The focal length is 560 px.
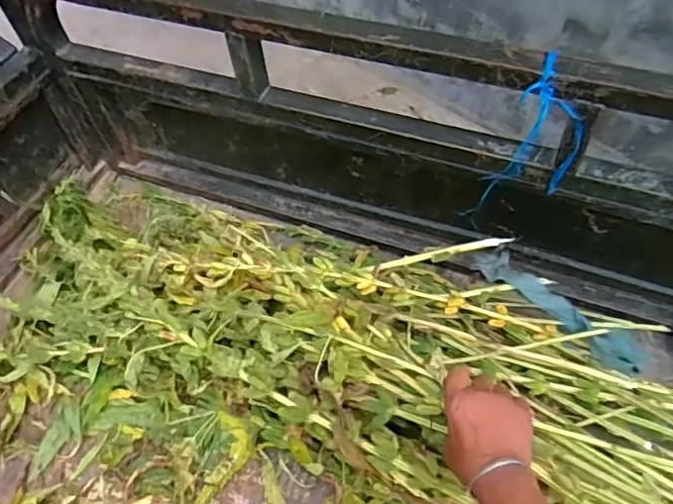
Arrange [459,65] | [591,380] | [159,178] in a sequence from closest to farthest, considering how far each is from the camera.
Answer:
[459,65]
[591,380]
[159,178]

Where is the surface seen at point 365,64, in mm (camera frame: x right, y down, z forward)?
(103, -668, 1990)

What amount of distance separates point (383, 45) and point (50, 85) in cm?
62.0

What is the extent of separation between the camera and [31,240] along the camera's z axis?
1.040m

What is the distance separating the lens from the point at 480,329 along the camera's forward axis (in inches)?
33.07

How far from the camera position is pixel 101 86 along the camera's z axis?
94.0cm

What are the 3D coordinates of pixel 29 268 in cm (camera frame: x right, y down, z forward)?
(-53.6, 3.0, 97.8)

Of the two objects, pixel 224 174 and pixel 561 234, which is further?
pixel 224 174

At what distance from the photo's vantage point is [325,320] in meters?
0.653

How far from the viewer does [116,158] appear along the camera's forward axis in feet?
3.595

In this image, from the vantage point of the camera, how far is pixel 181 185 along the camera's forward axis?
1.091m

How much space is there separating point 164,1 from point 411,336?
56.4 cm

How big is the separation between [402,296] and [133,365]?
0.368 metres

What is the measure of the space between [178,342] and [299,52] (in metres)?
1.556

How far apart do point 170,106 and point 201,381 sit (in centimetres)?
45.5

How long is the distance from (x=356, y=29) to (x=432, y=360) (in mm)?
407

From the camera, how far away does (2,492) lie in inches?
30.70

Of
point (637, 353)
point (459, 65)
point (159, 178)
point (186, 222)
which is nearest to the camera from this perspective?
point (459, 65)

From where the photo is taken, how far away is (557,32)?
1496 mm

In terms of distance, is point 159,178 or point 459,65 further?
point 159,178

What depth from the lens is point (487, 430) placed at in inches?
20.09

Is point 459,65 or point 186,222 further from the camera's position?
point 186,222

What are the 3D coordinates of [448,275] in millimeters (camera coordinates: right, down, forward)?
(192, 41, 947)
